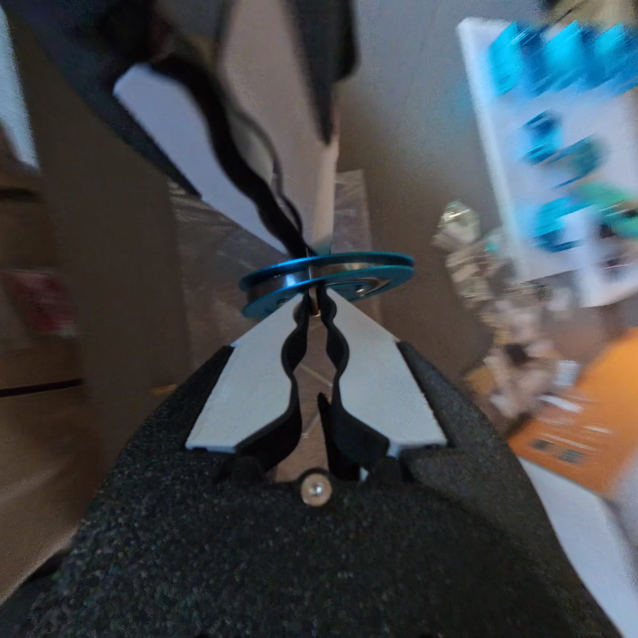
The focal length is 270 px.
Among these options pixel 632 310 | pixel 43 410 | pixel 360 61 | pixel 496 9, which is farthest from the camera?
pixel 632 310

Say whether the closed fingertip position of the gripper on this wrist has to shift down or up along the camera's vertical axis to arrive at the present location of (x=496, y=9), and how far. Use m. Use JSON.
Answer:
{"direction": "up", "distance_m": 0.367}

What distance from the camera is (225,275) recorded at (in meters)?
0.230

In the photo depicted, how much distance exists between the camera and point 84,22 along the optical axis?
0.075m

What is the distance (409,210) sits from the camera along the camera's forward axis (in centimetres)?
28.3

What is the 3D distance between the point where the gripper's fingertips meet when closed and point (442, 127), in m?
0.284

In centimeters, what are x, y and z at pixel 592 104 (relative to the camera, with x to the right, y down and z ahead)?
(37.3, -29.2, 36.4)

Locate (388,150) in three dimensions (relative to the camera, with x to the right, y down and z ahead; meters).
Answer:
(0.072, -0.176, 0.279)

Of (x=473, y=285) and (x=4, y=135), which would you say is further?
(x=473, y=285)

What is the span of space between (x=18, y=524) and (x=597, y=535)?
419mm

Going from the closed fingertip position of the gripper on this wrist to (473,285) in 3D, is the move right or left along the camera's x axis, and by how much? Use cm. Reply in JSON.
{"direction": "right", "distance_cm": 17.2}

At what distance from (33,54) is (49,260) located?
153 mm

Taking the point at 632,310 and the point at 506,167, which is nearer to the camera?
the point at 506,167

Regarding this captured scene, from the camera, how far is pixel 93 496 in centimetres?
19.5

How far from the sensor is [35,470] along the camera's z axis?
17.0 cm

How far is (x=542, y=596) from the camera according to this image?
0.039 metres

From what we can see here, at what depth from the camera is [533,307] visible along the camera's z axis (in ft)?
1.031

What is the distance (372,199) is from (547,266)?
9.29 inches

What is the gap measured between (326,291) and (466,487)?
9.2cm

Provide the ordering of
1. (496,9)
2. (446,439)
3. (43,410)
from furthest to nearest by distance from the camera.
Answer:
(496,9)
(43,410)
(446,439)

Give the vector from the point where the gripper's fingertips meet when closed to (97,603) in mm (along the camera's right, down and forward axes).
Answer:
(-31, 56, -113)

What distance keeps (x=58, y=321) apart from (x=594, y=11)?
756 millimetres

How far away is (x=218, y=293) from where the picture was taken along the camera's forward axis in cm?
22.8

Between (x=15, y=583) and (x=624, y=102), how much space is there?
0.792 metres

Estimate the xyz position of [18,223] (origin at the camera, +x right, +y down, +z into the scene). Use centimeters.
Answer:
(-21.9, -7.0, 19.5)

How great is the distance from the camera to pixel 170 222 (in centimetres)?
22.1

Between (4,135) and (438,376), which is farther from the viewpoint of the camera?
(4,135)
